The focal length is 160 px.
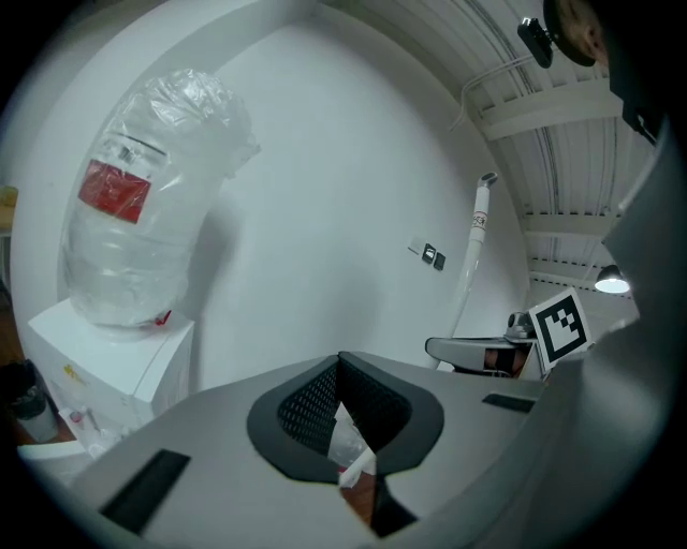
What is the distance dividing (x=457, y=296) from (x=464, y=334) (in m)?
1.387

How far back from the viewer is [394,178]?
699 millimetres

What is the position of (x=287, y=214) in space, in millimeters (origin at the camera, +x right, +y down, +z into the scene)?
(-190, -203, 524)

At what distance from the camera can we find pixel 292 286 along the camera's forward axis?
0.563 m

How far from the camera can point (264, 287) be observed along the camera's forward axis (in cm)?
52.3

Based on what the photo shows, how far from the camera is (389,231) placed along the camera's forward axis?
2.345 ft

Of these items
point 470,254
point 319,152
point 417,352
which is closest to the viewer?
point 470,254

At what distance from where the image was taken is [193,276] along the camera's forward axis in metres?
0.416

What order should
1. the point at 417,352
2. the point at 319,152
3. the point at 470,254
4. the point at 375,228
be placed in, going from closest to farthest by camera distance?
the point at 470,254 < the point at 319,152 < the point at 375,228 < the point at 417,352

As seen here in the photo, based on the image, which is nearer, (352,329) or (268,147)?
(268,147)

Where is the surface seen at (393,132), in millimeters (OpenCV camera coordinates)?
(269, -746, 670)

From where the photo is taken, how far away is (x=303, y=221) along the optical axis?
21.70 inches

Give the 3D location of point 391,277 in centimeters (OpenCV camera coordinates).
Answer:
(23.3, 1.7, 75.0)

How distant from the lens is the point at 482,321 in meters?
1.294

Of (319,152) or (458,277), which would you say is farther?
(458,277)

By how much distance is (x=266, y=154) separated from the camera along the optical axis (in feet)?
1.498

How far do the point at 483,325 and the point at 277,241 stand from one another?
197.5 cm

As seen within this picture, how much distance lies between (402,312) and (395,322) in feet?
0.203

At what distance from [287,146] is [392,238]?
581mm

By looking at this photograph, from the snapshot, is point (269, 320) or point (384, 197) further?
point (384, 197)

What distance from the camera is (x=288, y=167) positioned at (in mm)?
498

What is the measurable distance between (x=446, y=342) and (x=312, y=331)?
530 mm

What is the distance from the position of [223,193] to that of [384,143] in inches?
29.30
